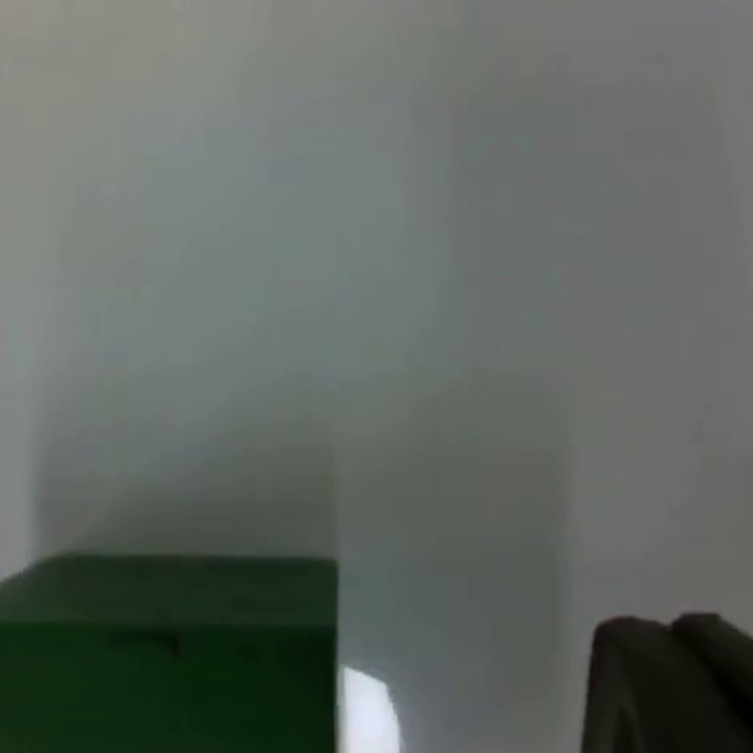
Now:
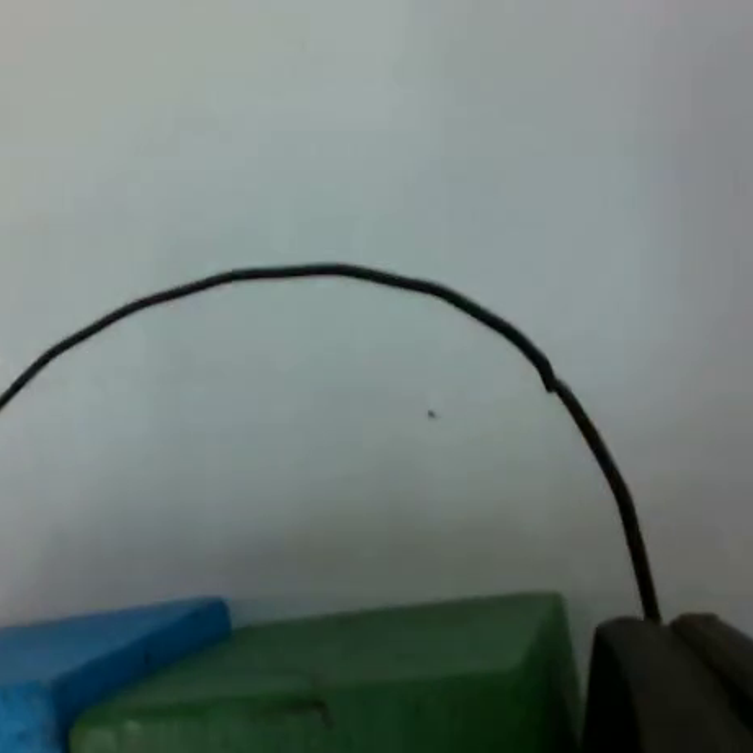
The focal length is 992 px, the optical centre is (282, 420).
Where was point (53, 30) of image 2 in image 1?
out of view
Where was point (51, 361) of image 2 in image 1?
out of view
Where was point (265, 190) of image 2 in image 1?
out of view
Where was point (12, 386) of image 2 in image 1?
out of view
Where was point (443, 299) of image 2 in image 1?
out of view
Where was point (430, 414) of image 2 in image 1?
out of view
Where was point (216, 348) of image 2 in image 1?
out of view
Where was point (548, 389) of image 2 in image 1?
out of view
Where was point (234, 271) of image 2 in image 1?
out of view
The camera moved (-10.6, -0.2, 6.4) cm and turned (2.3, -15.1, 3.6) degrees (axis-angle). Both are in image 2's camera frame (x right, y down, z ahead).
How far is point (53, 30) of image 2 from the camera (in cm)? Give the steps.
Same point in image 1: out of view, so can't triangulate
Estimated depth ≈ 17.3 cm
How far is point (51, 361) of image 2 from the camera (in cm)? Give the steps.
Same point in image 1: out of view, so can't triangulate
Estimated depth ≈ 17.0 cm
